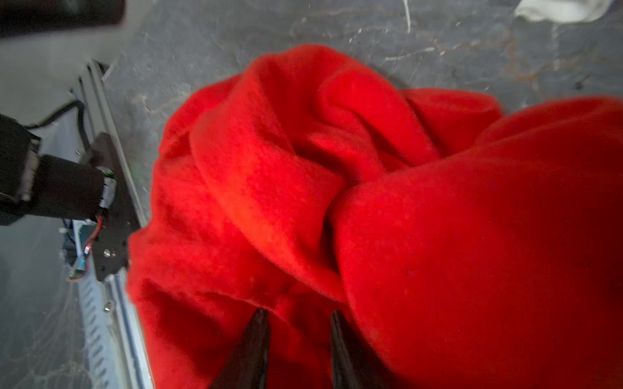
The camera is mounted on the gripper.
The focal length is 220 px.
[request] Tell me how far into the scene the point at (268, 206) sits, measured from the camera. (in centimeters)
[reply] 7.4
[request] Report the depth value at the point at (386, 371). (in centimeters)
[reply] 6.2
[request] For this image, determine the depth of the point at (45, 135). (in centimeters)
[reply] 43.7
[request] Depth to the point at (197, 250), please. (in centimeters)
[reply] 8.8
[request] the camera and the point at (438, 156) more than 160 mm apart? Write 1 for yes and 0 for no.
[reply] 0
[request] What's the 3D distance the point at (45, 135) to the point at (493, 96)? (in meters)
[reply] 0.700
